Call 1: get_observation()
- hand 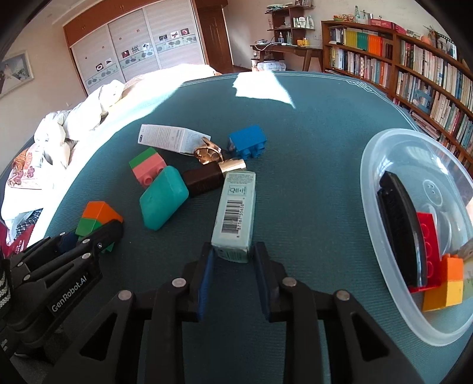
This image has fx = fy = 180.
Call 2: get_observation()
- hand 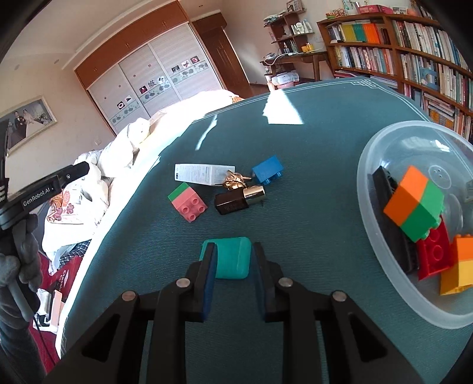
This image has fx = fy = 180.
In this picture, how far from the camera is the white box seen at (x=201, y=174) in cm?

21.8

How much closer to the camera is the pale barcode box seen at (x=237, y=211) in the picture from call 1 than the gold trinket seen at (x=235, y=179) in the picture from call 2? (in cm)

9.0

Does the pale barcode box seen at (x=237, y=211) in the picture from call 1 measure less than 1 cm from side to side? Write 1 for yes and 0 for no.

0

